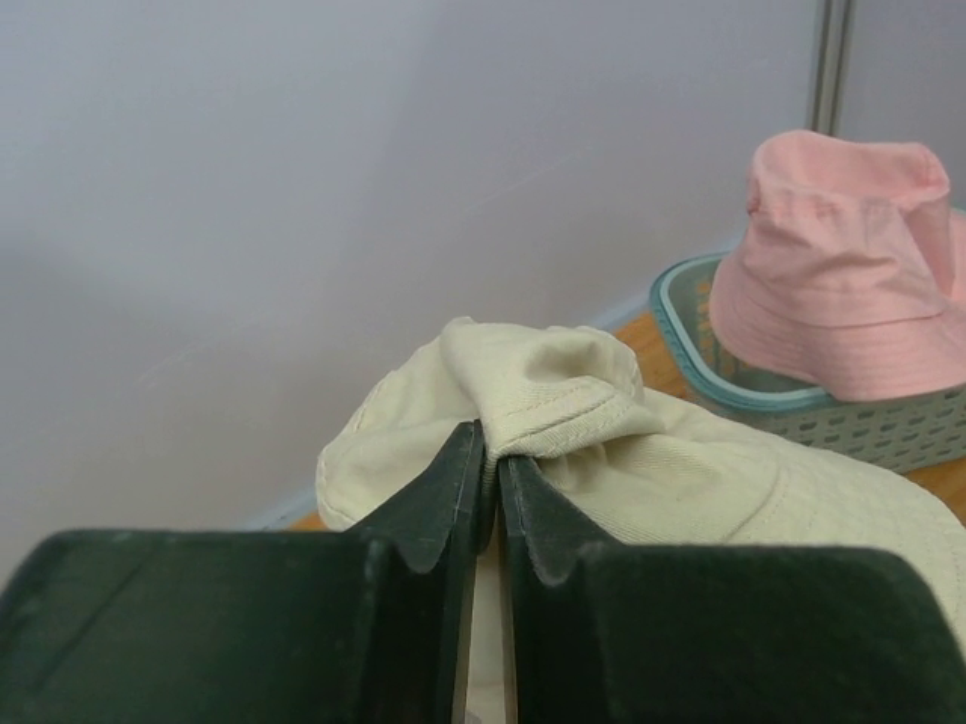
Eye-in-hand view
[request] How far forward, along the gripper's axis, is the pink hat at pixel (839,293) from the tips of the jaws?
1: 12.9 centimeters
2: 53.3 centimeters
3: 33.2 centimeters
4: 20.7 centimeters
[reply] 4
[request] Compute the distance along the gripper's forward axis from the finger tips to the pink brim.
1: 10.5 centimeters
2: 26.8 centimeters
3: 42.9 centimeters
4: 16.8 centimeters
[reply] 4
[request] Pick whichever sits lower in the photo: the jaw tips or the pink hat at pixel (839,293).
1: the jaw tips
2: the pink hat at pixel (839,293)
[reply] 1
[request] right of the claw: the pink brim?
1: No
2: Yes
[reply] 2
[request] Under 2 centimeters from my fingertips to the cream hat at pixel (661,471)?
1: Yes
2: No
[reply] 2
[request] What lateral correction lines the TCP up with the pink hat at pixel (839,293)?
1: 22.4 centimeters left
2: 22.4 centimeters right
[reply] 2
